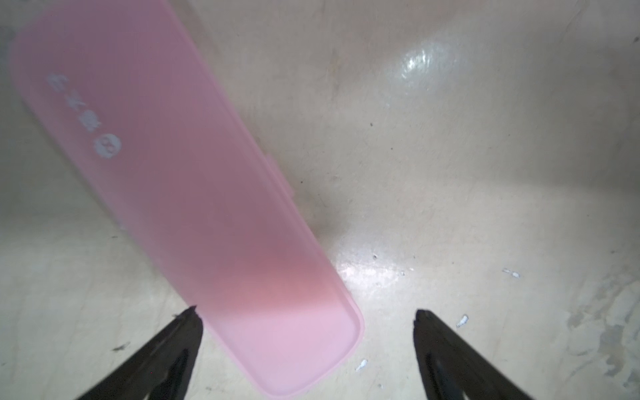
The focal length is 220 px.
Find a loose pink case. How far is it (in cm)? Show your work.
Location: (173, 190)
Opposite edges: (129, 234), (254, 140)
Size in pixels = √((254 - 129)² + (234 - 140)²) = 156 px
Physical size ≈ 8.0 cm
Distance = focal length · physical size / size in pixels = 220 · 8.0 / 156 = 11.3 cm
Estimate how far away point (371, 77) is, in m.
0.130
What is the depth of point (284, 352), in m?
0.141
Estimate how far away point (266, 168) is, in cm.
12.7
